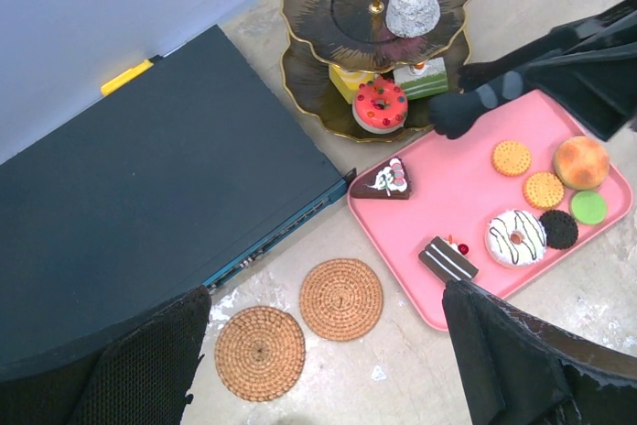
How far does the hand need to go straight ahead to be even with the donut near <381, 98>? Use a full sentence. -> Counting only the direction the gripper points, the donut near <381, 98> is ahead of the jaw tips by 35.4 centimetres.
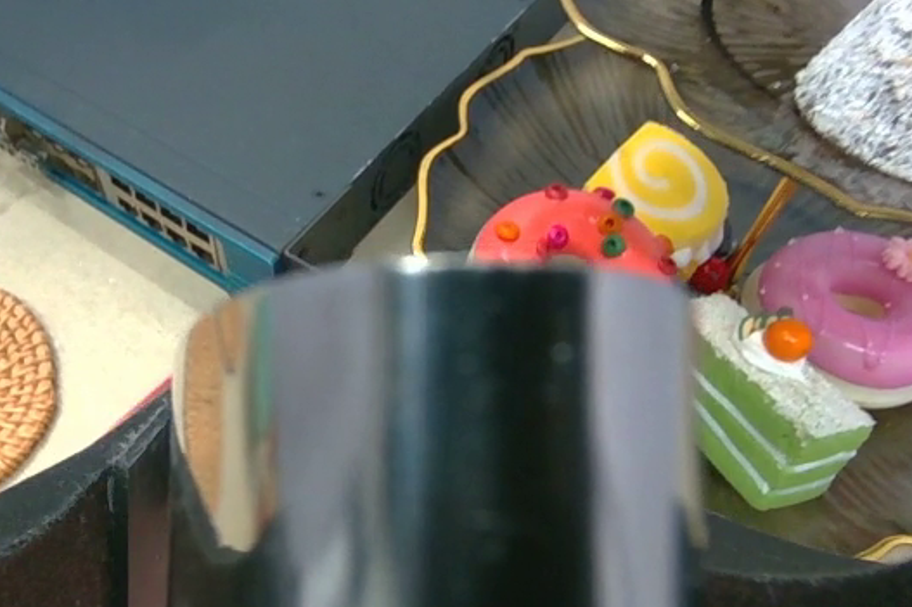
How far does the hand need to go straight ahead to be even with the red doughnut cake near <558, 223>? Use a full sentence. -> Counting only the direction the gripper points, the red doughnut cake near <558, 223> is ahead of the jaw tips by 10.1 centimetres.
